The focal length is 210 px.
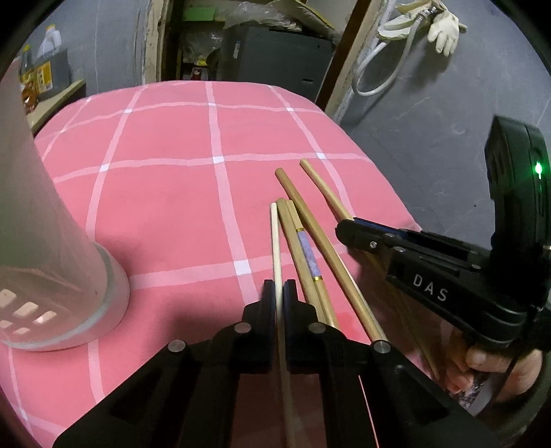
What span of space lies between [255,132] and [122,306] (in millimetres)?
199

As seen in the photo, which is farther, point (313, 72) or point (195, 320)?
point (313, 72)

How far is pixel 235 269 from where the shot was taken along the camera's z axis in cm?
12.7

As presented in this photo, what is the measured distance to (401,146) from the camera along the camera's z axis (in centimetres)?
62.9

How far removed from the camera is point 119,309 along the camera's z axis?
8.8cm

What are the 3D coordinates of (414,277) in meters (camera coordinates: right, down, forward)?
(0.063, 0.021, 0.081)

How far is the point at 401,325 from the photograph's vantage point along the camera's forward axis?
128 millimetres

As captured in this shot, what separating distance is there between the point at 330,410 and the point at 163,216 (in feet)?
0.467

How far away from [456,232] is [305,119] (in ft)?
1.940

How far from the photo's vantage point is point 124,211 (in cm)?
12.1

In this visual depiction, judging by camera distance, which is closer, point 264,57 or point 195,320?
point 195,320

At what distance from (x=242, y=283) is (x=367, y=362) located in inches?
3.30

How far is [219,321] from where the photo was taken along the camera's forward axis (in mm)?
108

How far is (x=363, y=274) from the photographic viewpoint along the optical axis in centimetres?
14.8

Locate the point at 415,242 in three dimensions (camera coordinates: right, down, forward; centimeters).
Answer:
(10.7, 0.7, 13.8)

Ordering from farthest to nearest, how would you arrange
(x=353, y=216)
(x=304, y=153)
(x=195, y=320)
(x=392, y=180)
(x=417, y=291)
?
(x=392, y=180), (x=304, y=153), (x=353, y=216), (x=195, y=320), (x=417, y=291)

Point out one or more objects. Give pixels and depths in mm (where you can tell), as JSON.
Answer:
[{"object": "thin pale chopstick", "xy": [274, 234], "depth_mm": 146}, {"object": "hose", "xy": [407, 56]}, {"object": "pink checked cloth", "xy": [172, 206], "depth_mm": 137}, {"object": "purple band", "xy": [308, 253]}, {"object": "glove", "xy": [444, 27]}, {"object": "pale perforated utensil holder", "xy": [45, 241]}]

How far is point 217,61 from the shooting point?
106.5 cm
